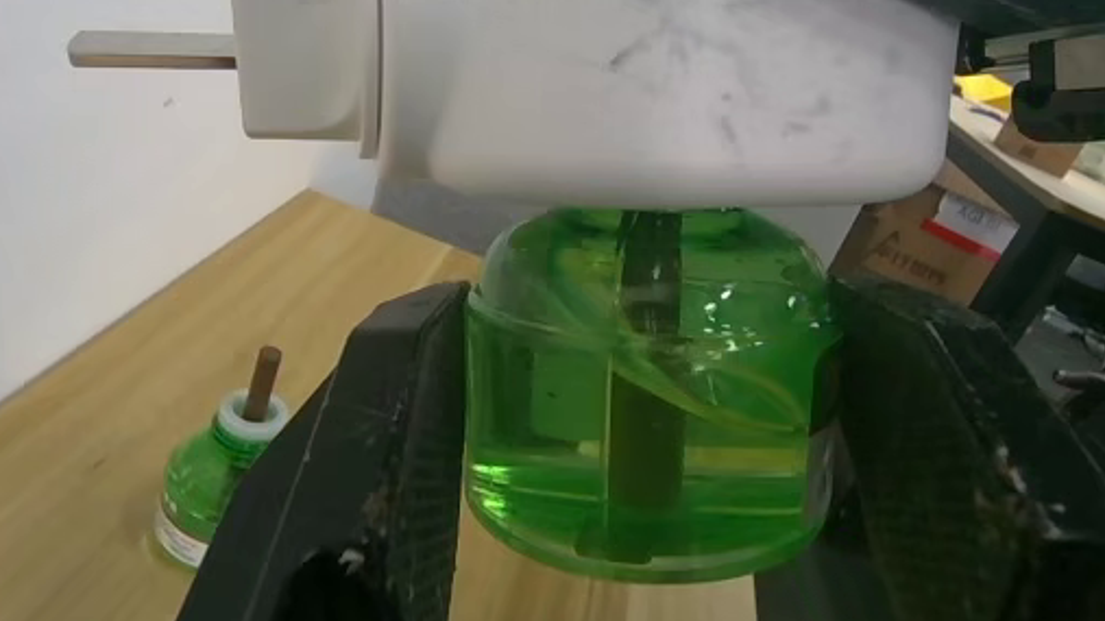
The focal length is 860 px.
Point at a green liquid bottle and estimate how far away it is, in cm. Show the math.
Location: (652, 351)
Opposite edges: (469, 395), (831, 395)
Apparent span = 831 - 469 = 362 px
Real span: about 3.7 cm
Distance = focal length * real span / apparent span = 860 * 3.7 / 362 = 8.8 cm
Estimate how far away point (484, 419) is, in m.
0.090
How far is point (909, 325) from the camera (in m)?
0.079
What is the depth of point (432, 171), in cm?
7.5
